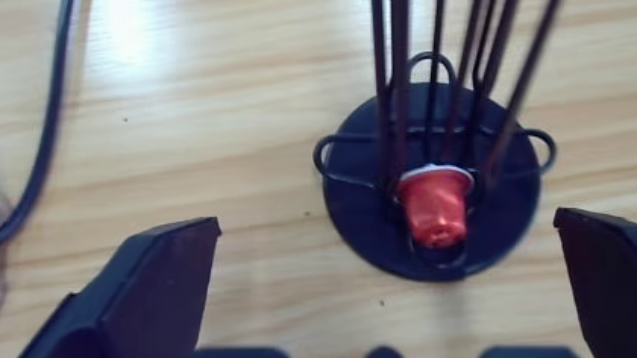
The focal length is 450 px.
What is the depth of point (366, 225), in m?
0.221
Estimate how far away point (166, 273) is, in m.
0.089
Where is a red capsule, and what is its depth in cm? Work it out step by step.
Pixel: (431, 204)
Edges: (435, 164), (435, 249)
Apparent span = 249 − 164 = 85 px
Physical span ≈ 3.6 cm
Depth = focal length × physical span ÷ apparent span = 450 × 3.6 ÷ 85 = 19.1 cm
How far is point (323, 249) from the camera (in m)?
0.224
